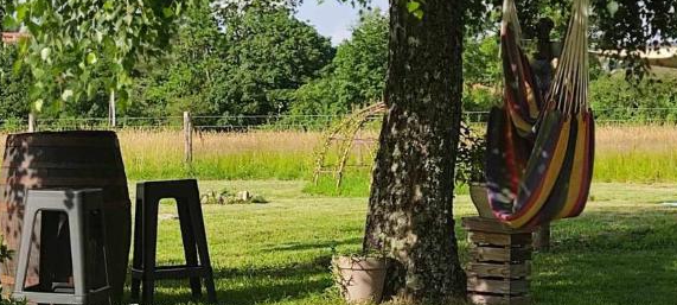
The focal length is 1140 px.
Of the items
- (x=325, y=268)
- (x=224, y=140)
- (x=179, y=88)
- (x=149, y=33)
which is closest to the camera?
(x=149, y=33)

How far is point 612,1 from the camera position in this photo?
12.4 ft

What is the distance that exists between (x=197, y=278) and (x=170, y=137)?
13.5 meters

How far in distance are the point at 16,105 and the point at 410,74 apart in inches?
930

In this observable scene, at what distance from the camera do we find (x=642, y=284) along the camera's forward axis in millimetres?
7407

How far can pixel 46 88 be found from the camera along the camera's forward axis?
3.63 m

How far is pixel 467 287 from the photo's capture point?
6.37m

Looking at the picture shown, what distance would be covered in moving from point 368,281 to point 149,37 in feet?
8.75

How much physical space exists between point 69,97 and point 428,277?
124 inches

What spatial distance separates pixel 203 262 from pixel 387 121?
4.23ft

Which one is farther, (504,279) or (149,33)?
(504,279)

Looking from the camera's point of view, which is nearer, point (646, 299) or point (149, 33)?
point (149, 33)

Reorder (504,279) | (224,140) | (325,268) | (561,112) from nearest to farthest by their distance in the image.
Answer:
(561,112)
(504,279)
(325,268)
(224,140)

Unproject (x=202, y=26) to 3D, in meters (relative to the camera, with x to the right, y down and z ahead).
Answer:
(-1.16, -1.07, 9.71)

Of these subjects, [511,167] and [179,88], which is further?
[179,88]

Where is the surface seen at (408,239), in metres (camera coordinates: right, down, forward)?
(0.37, 0.47, 6.23)

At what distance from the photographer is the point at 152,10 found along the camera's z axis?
153 inches

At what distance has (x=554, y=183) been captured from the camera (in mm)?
5233

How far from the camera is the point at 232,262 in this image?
336 inches

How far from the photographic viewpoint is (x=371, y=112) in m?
13.3

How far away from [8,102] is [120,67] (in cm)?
2694

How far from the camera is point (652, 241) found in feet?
32.2

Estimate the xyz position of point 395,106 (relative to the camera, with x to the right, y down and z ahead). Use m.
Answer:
(0.30, -0.25, 6.19)
